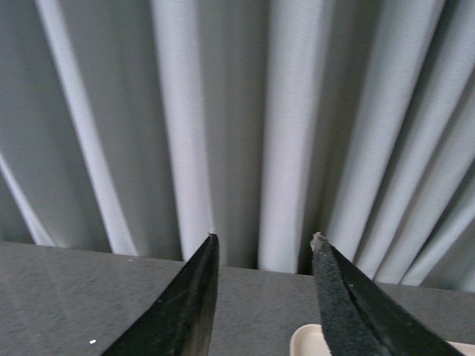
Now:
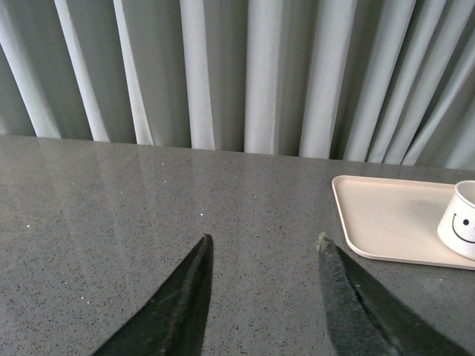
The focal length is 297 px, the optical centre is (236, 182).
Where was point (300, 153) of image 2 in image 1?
[259, 260]
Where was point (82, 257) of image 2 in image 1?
out of view
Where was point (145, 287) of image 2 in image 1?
out of view
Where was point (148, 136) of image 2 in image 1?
[49, 236]
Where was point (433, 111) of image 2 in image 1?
[447, 222]
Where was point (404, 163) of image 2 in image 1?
[405, 282]
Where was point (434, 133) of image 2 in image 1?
[448, 248]
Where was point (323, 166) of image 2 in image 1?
[288, 291]
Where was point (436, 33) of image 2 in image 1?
[449, 121]
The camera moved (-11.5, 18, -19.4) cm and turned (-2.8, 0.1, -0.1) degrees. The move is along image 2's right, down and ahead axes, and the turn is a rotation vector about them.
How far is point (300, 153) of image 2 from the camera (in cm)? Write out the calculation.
Same point in image 1: (259, 260)
Lens distortion: small
Without the rotation = (259, 260) rotated by (2.8, -0.1, 0.1) degrees = (258, 245)
Shift in y = 245 − 153 = 92 px
Pixels from centre = 245 − 182 = 63 px
Depth = (focal length × move down − pixels from centre × move ahead) ÷ shift = (297 × 18 − 63 × (-19.4)) ÷ 92 = (5346 − (-1222.2)) ÷ 92 = 6568.2 ÷ 92 = 71.4 cm
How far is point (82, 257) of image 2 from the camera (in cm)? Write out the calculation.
Same point in image 1: out of view, so can't triangulate
Depth ≈ 40.8 cm
